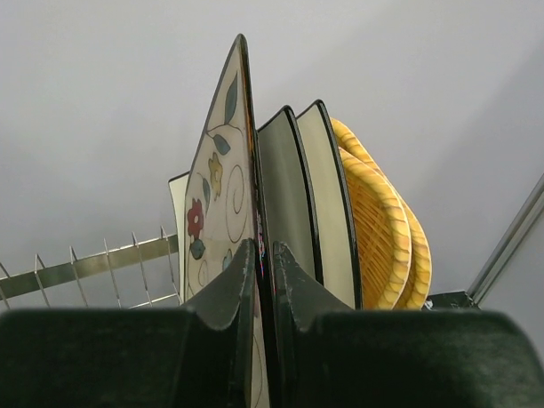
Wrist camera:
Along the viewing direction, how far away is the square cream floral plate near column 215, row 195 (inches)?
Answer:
7.7 in
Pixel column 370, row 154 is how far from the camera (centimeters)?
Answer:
54.5 cm
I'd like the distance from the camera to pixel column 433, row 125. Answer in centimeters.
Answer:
54.1 cm
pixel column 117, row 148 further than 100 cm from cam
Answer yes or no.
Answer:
No
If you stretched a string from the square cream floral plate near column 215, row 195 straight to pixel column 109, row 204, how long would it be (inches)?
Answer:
13.8 in
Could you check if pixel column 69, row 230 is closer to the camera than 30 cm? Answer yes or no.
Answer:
No
